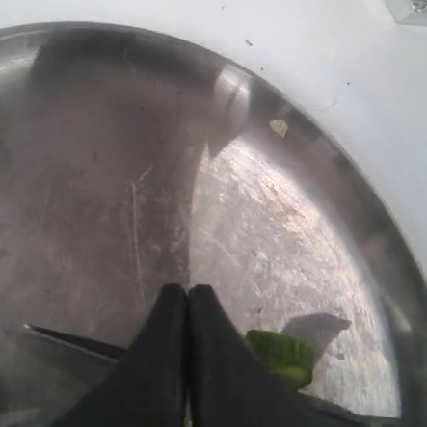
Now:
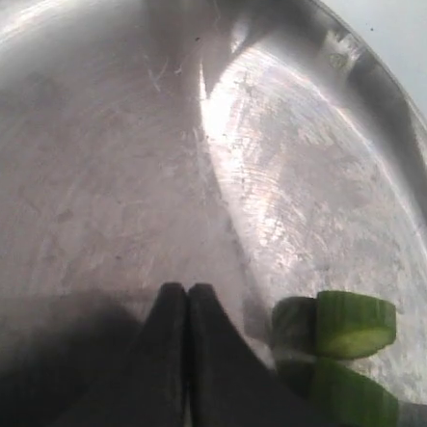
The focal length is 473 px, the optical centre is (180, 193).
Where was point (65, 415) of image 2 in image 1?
on the gripper
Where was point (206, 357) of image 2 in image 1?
on the gripper
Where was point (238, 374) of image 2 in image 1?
on the gripper
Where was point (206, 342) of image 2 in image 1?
on the gripper
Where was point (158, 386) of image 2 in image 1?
on the gripper
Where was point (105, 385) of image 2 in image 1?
on the gripper
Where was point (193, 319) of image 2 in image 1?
on the gripper
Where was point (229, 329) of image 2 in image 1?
on the gripper
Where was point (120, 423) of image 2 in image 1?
on the gripper
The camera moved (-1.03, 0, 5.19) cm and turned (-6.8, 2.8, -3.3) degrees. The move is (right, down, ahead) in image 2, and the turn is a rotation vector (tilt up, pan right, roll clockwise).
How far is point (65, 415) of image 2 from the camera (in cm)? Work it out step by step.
In image 1: it moves with the camera, so can't triangulate
Depth: about 6.6 cm
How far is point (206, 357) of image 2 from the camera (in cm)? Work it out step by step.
In image 1: it moves with the camera, so can't triangulate
Depth: about 8.2 cm
